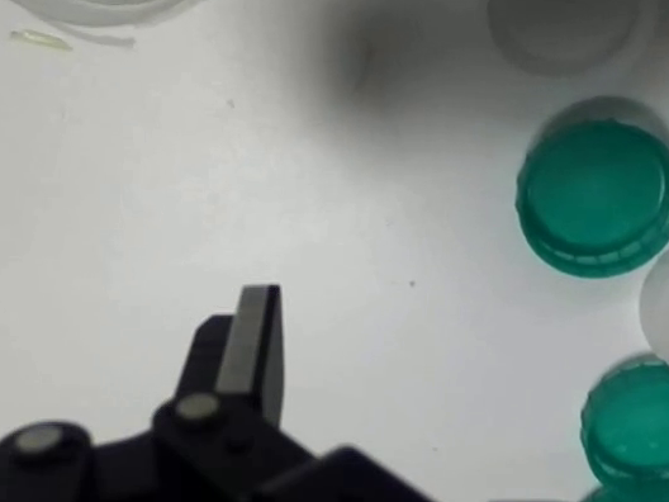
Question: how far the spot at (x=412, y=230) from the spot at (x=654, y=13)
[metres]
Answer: Best guess: 0.079 metres.

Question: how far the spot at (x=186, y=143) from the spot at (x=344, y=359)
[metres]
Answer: Best guess: 0.074 metres.

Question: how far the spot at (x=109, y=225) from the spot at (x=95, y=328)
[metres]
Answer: Best guess: 0.032 metres.

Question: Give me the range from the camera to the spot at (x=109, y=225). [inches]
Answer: Around 9.2 inches.

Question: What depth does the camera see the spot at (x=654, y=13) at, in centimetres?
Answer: Roughly 20.2 centimetres.

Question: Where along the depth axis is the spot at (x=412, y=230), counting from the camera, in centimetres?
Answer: Somewhere near 22.8 centimetres.

